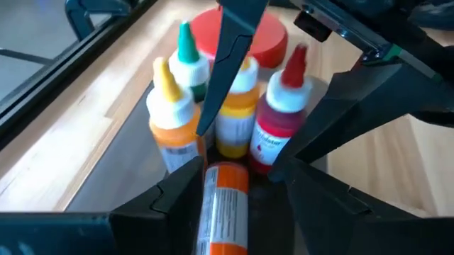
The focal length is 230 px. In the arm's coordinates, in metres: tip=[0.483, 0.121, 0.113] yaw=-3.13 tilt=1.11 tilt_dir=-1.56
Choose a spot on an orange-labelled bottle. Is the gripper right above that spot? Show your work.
Orange-labelled bottle: at (223, 206)
Going straight down, the gripper lands at: (244, 220)
Offset right in the image ≈ -0.014 m
Offset up in the image ≈ 0.008 m
Image right, in the arm's axes = (cos(yaw), sin(yaw)) = (cos(-3.13), sin(-3.13)) = (-1.000, -0.012)
Image up, in the arm's axes = (-sin(yaw), cos(yaw)) = (0.012, -1.000)
Move = offset right · image right + offset up · image up = -0.014 · (-1.000, -0.012) + 0.008 · (0.012, -1.000) = (0.014, -0.008) m
Goal = tip + move = (0.483, 0.121) + (0.014, -0.008) = (0.497, 0.113) m
Distance to move = √(0.014² + (-0.008)²) = 0.016 m
Lined up (within 0.02 m)? 0.016 < 0.02, so yes
